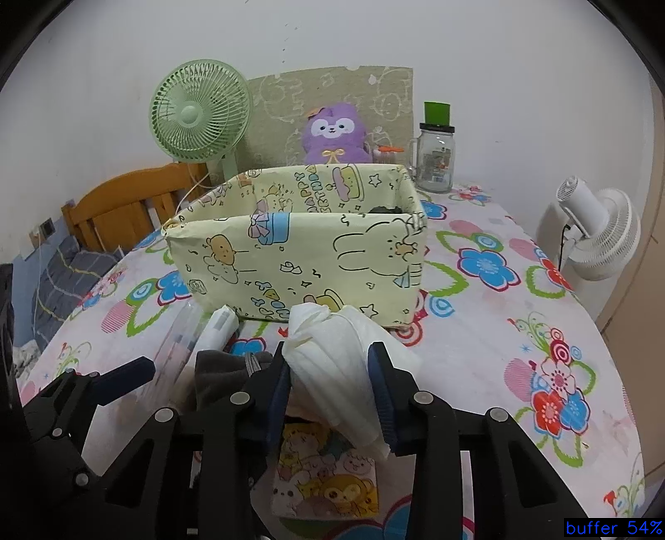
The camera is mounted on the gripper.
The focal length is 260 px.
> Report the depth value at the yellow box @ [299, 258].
165 mm
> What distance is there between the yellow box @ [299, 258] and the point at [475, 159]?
613 mm
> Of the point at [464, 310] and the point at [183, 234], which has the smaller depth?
the point at [183, 234]
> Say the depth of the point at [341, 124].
460 mm
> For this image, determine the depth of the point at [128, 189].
633 mm
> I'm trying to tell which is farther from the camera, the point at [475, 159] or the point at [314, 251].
the point at [475, 159]
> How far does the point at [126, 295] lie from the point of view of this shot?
271 mm
